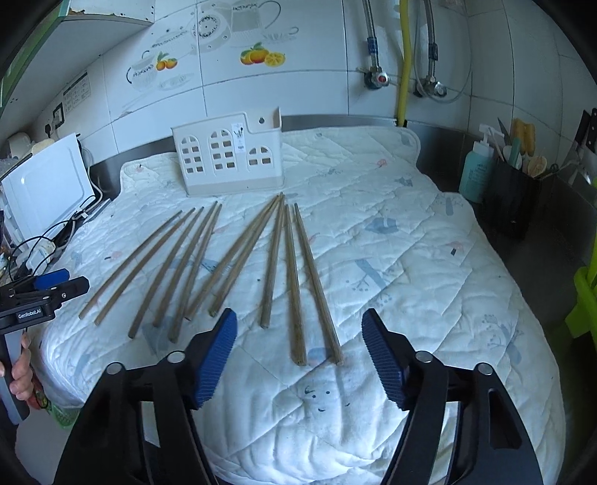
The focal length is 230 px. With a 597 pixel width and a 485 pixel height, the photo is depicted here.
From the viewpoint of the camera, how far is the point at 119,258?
265 mm

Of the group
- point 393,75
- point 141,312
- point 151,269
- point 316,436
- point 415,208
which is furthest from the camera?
point 393,75

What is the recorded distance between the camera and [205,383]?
0.068m

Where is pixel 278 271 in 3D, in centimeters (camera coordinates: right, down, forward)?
(-2.0, 1.8, 23.0)

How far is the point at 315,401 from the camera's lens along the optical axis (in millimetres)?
129

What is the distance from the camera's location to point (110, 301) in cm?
20.3

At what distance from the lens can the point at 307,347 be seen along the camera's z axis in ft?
0.534

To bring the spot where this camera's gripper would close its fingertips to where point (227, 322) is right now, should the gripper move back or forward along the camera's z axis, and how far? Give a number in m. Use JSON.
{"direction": "back", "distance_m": 0.028}

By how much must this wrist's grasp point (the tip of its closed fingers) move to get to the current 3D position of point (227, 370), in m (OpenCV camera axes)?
(-0.053, 0.050, 0.020)

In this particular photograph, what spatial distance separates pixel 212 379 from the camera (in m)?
0.075

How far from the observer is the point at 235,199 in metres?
0.367

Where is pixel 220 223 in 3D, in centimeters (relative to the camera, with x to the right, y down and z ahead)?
(-10.9, -4.3, 31.3)

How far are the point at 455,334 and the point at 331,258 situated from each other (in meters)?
0.145

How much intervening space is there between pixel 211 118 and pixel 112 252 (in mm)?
267

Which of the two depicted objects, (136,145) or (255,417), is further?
(136,145)

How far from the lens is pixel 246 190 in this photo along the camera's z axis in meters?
0.388

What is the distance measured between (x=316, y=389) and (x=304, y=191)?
1.004ft

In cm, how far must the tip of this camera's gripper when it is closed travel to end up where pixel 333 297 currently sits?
7.6

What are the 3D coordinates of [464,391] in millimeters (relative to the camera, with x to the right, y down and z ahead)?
(59, 49, 54)

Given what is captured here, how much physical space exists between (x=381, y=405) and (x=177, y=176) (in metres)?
0.604

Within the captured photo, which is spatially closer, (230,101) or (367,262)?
(367,262)

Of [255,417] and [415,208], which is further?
[415,208]

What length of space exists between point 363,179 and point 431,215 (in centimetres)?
16.1

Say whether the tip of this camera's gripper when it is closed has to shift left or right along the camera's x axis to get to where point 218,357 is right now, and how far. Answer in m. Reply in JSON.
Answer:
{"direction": "left", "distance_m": 0.034}

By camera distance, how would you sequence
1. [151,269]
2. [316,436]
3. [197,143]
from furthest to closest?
[197,143]
[151,269]
[316,436]

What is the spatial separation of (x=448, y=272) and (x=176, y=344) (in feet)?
0.902

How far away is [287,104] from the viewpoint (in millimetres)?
437
